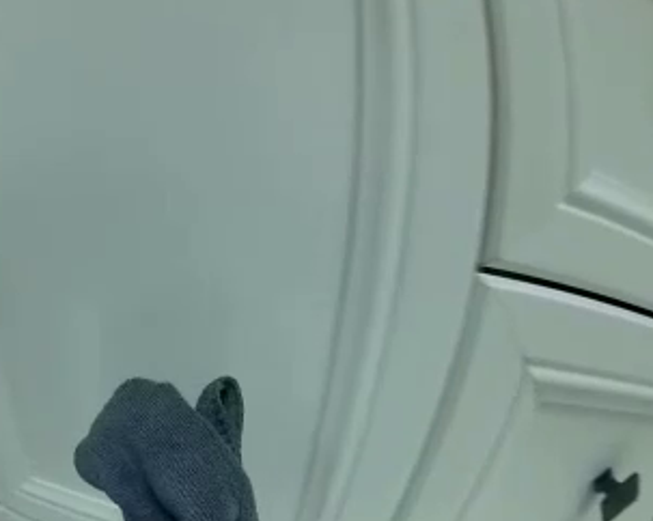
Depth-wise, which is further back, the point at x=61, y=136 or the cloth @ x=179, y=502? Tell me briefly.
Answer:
Probably the point at x=61, y=136.
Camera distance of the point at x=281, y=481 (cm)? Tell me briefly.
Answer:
About 14.3cm from the camera.
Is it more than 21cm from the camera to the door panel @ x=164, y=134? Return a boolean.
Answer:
False
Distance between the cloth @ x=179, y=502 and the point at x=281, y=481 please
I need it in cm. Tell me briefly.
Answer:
Straight line: 8.4cm.
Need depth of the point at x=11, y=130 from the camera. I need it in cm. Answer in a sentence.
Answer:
The camera is 11.4cm from the point at x=11, y=130.
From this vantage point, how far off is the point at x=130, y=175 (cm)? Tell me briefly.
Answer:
Maybe 12.4cm.
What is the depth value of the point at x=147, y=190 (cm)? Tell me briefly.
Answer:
12.5cm, roughly.
